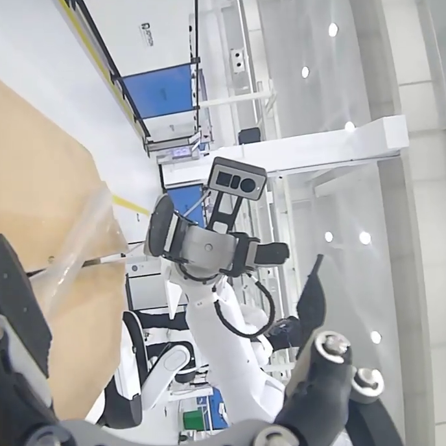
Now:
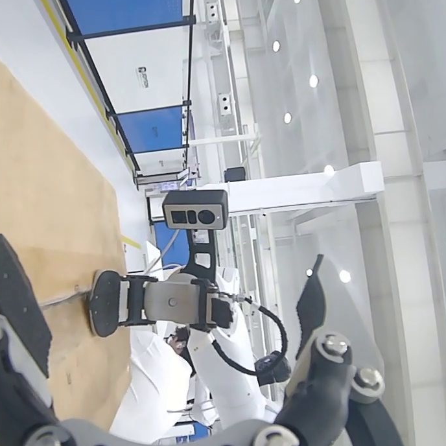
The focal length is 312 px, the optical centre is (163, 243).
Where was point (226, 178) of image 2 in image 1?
[240, 140]
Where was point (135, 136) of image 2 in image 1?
[143, 100]
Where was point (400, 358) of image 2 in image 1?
[421, 320]
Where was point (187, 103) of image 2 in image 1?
[196, 61]
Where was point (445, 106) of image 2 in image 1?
out of view
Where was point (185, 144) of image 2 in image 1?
[195, 106]
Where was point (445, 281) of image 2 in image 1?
out of view
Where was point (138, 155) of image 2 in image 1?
[147, 120]
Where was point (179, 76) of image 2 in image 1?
[186, 31]
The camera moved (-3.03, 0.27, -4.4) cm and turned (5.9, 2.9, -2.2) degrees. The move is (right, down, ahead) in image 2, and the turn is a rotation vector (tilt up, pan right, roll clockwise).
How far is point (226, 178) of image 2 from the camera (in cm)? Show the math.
Same point in image 1: (240, 140)
Lens distortion: small
Corrected for the turn = (240, 140) rotated by (-5.9, -2.9, 2.2) degrees = (225, 178)
Parallax in x = 225 − 226 = -1 px, too small to triangulate
Depth by eye ≈ 651.5 cm
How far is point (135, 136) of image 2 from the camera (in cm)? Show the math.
Same point in image 1: (143, 100)
Lens distortion: small
Corrected for the turn = (143, 100) rotated by (-5.9, -2.9, 2.2) degrees = (133, 136)
Parallax in x = 133 − 135 = -2 px, too small to triangulate
Depth by eye ≈ 444.7 cm
